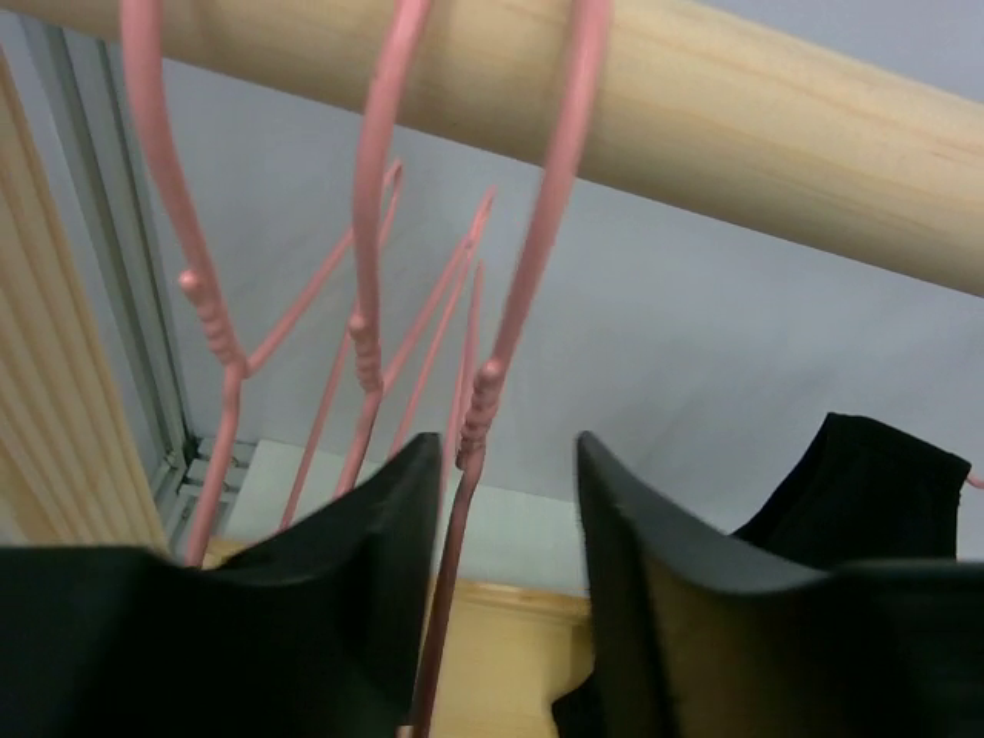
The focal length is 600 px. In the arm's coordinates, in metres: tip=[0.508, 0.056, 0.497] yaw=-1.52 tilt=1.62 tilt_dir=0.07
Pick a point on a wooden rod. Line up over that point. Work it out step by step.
Wooden rod: at (732, 122)
Going straight down, the gripper lands at: (503, 447)
Offset right in the image ≈ 0.008 m
Offset up in the image ≈ -0.008 m, ignoring height (the point only appears above the landing spot because of the viewpoint)
Image right, in the arm's axes = (cos(yaw), sin(yaw)) = (cos(-1.52), sin(-1.52)) = (0.051, -0.999)
Image up, in the arm's axes = (-sin(yaw), cos(yaw)) = (0.999, 0.051)
Move = offset right × image right + offset up × image up = 0.008 × (0.051, -0.999) + (-0.008) × (0.999, 0.051) = (-0.008, -0.008) m
Target = tip + move = (0.508, 0.056) + (-0.008, -0.008) = (0.500, 0.048) m
Length of the move = √((-0.008)² + (-0.008)²) = 0.011 m
Lined up before the move (within 0.02 m)? 0.011 < 0.02, so yes
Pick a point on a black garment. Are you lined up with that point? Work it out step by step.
Black garment: at (872, 492)
Going straight down, the gripper lands at: (503, 447)
Offset right in the image ≈ 0.247 m
Offset up in the image ≈ 0.094 m, ignoring height (the point only appears below the landing spot because of the viewpoint)
Image right, in the arm's axes = (cos(yaw), sin(yaw)) = (cos(-1.52), sin(-1.52)) = (0.051, -0.999)
Image up, in the arm's axes = (-sin(yaw), cos(yaw)) = (0.999, 0.051)
Move = offset right × image right + offset up × image up = 0.247 × (0.051, -0.999) + 0.094 × (0.999, 0.051) = (0.107, -0.242) m
Target = tip + move = (0.508, 0.056) + (0.107, -0.242) = (0.615, -0.186) m
Length of the move = √(0.107² + (-0.242)²) = 0.265 m
Lined up (within 0.02 m)? 0.265 ≥ 0.02, so no
